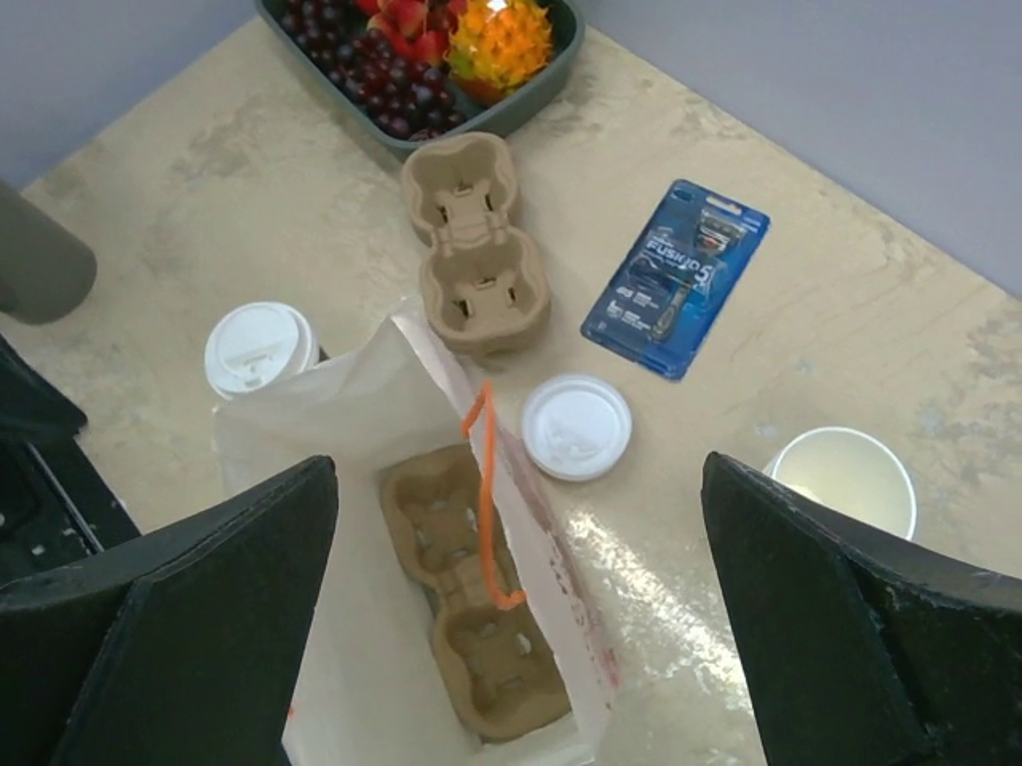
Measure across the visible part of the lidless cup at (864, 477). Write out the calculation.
Actual size ~ 7.9 cm
Endpoints: (787, 445), (915, 499)
Size in pixels = sqrt((915 - 787)**2 + (499 - 445)**2) = 139 px
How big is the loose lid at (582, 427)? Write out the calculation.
Actual size ~ 9.4 cm
Endpoints: (521, 427), (631, 427)
Size in pixels = 631 - 521 = 110 px
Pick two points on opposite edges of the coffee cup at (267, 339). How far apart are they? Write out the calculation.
Actual size ~ 8.4 cm
Endpoints: (204, 365), (308, 324)
Size in pixels = sqrt((308 - 204)**2 + (365 - 324)**2) = 112 px
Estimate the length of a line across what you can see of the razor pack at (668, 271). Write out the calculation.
Actual size ~ 10.1 cm
Endpoints: (631, 250), (724, 304)
Size in pixels = sqrt((724 - 631)**2 + (304 - 250)**2) = 108 px
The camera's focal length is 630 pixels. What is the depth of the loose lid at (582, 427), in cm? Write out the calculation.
Distance = focal length * actual size / size in pixels = 630 * 9.4 / 110 = 53.8 cm
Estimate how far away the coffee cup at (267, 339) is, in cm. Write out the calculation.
Distance = focal length * actual size / size in pixels = 630 * 8.4 / 112 = 47.2 cm
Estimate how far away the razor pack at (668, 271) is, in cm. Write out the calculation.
Distance = focal length * actual size / size in pixels = 630 * 10.1 / 108 = 58.9 cm
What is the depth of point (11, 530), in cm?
56.6
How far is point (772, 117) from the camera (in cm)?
61.8
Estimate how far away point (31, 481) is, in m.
0.58
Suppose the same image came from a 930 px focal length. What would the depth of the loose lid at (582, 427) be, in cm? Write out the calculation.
Distance = focal length * actual size / size in pixels = 930 * 9.4 / 110 = 79.5 cm
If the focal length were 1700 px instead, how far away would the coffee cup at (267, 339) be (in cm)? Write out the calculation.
Distance = focal length * actual size / size in pixels = 1700 * 8.4 / 112 = 127.5 cm
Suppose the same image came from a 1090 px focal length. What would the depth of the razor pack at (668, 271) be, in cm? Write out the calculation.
Distance = focal length * actual size / size in pixels = 1090 * 10.1 / 108 = 101.9 cm
